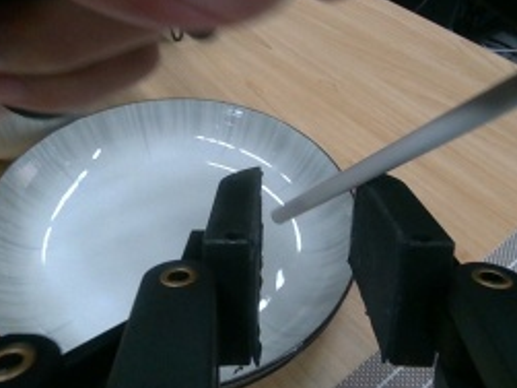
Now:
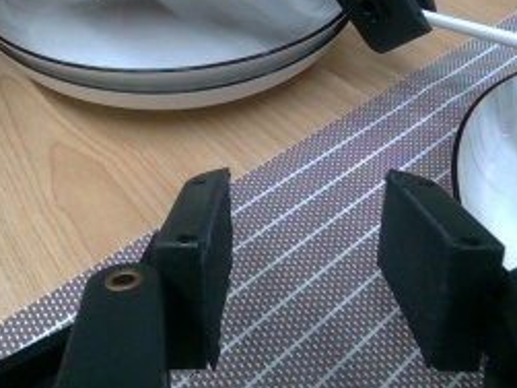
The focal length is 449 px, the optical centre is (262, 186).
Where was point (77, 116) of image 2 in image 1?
hidden
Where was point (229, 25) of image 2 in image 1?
hidden
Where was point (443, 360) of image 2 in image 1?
on the gripper
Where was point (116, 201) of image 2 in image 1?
out of view
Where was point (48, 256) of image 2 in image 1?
out of view
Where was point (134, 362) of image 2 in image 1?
on the gripper
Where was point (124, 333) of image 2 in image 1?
on the gripper
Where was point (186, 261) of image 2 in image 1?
on the gripper
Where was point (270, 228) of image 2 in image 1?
out of view
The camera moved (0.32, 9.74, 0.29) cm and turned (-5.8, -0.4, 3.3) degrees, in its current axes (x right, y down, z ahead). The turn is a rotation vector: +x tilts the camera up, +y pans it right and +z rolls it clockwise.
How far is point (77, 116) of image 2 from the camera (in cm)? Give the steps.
Same point in image 1: hidden, so can't triangulate
Estimated depth: about 19.8 cm
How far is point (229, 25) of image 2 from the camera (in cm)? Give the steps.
Same point in image 1: hidden, so can't triangulate
Estimated depth: about 23.4 cm
